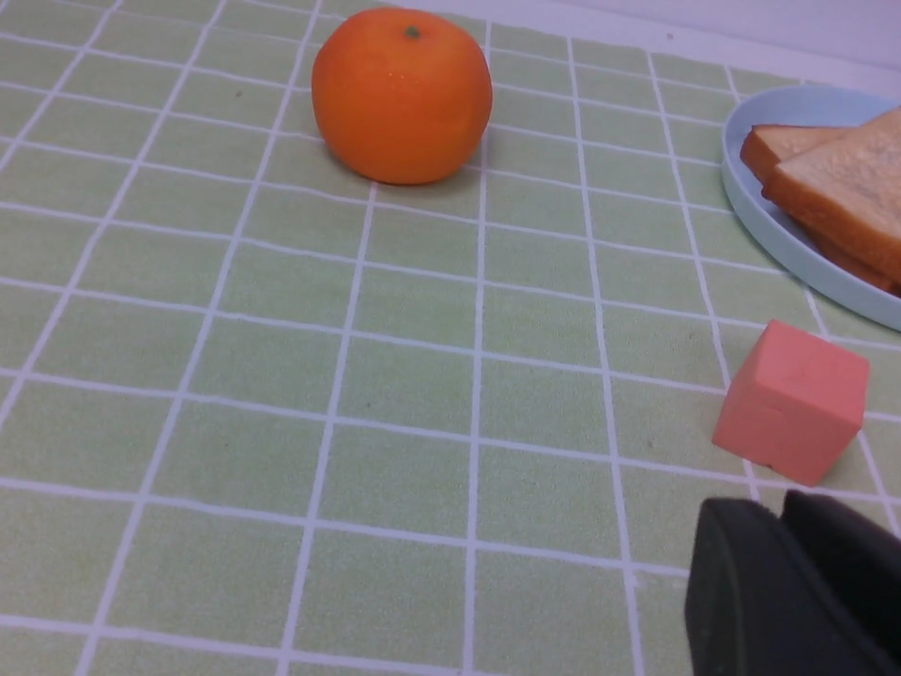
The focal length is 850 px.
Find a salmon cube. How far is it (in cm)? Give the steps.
Position in the image: (789, 403)
Opposite edges: (769, 466), (824, 341)
Apparent size = √((824 - 769)² + (466 - 341)²) = 137 px
Real size ≈ 4.7 cm
Depth = focal length × real size / apparent size = 850 × 4.7 / 137 = 29.2 cm
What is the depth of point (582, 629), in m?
0.240
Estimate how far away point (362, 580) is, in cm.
23.9
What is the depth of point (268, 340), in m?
0.295
